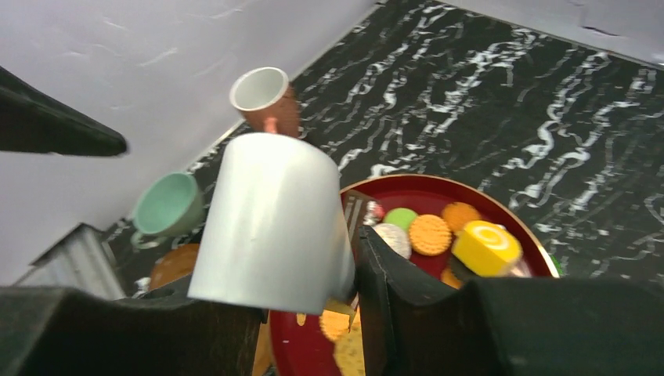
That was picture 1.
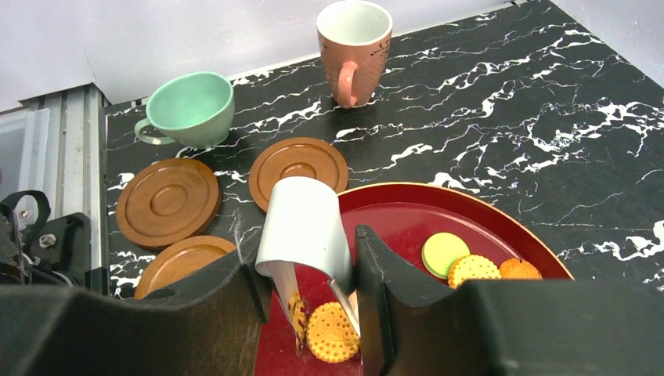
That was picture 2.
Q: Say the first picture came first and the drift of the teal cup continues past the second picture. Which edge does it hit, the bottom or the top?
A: the top
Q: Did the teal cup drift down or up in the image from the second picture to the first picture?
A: down
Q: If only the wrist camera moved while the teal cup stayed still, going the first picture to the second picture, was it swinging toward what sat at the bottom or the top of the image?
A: the bottom
